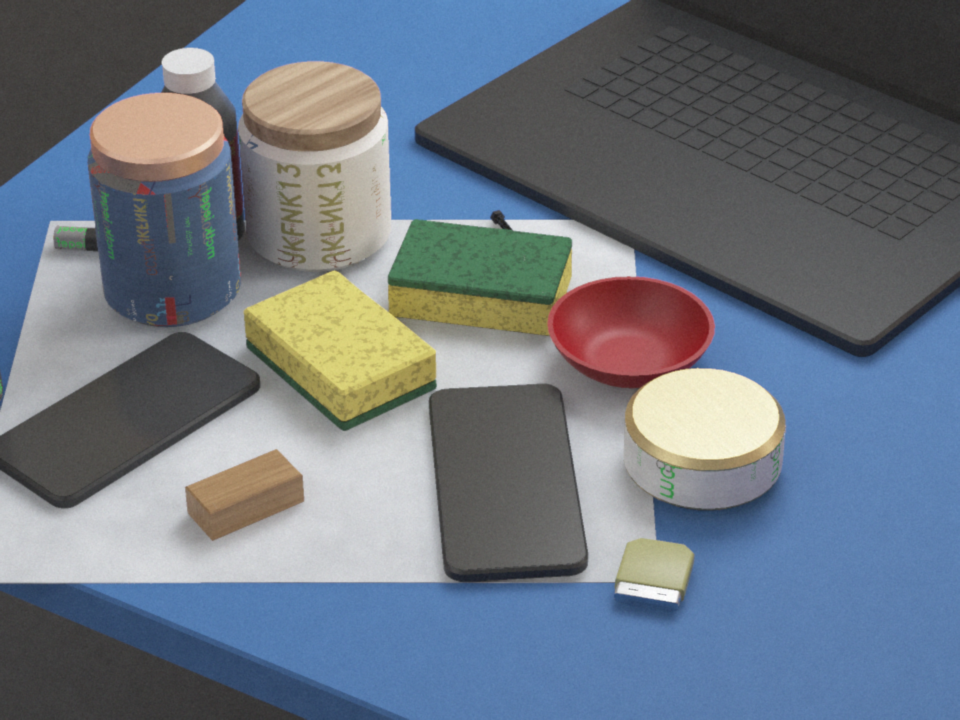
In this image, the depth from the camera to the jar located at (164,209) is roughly 1.36 m.
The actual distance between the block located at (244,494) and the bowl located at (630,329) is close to 0.26 m.
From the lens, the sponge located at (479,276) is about 1.40 m away.
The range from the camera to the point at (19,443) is 1.32 m.
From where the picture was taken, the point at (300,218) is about 1.43 m away.
